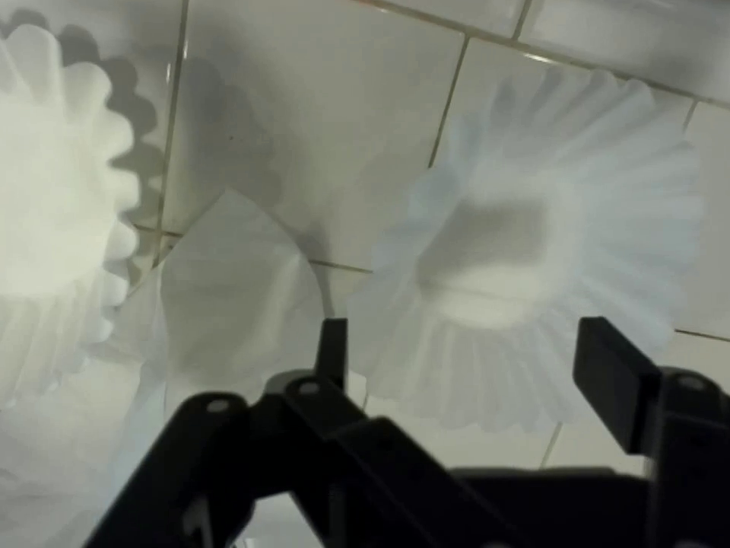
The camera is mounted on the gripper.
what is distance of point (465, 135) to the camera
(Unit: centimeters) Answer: Estimated at 20.5 centimeters.
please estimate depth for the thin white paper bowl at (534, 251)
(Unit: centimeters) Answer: That's 28.2 centimeters.
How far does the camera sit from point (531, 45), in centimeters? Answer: Around 24.2 centimeters.
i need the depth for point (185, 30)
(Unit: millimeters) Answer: Approximately 225 millimeters.
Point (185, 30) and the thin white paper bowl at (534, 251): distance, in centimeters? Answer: Straight line: 18.9 centimeters.
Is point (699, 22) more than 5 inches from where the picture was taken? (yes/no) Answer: yes
